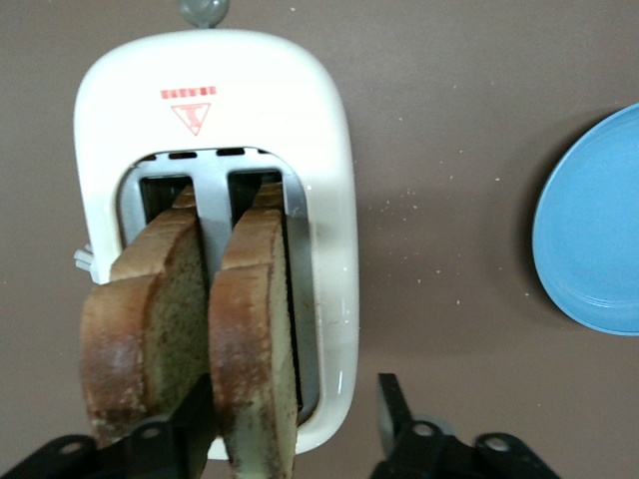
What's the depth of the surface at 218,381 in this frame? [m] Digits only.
0.118

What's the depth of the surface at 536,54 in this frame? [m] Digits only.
0.303

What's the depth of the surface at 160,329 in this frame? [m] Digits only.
0.137

